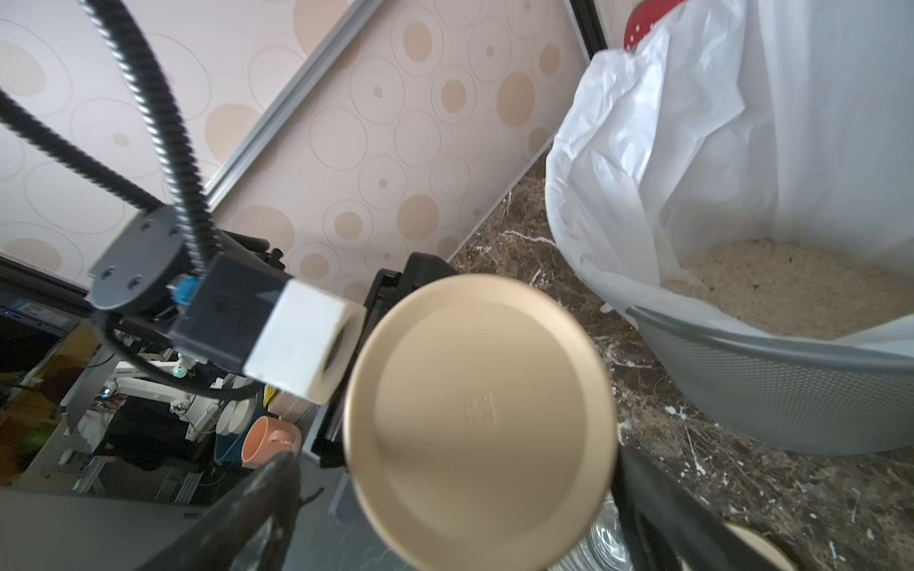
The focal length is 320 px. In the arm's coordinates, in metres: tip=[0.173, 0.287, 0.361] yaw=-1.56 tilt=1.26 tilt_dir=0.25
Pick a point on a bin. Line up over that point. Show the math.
Bin: at (742, 346)
Going straight down, the gripper lands at: (457, 466)
Error right in the picture ≈ 0.086 m
Error up in the picture ≈ 0.041 m
Picture right, in the arm's axes = (cos(yaw), sin(yaw)) = (cos(-1.56), sin(-1.56)) = (0.011, -1.000)
Picture up, in the arm's axes = (-sin(yaw), cos(yaw)) = (1.000, 0.011)
Move = error right · picture right + error up · picture up = 0.086 · (0.011, -1.000) + 0.041 · (1.000, 0.011) = (0.042, -0.086) m
Target = tip + move = (0.173, 0.287) + (0.042, -0.086) = (0.215, 0.201) m
Length of the move = √(0.042² + (-0.086)²) = 0.096 m
Lined up to begin with (within 0.02 m)? 0.096 ≥ 0.02, so no
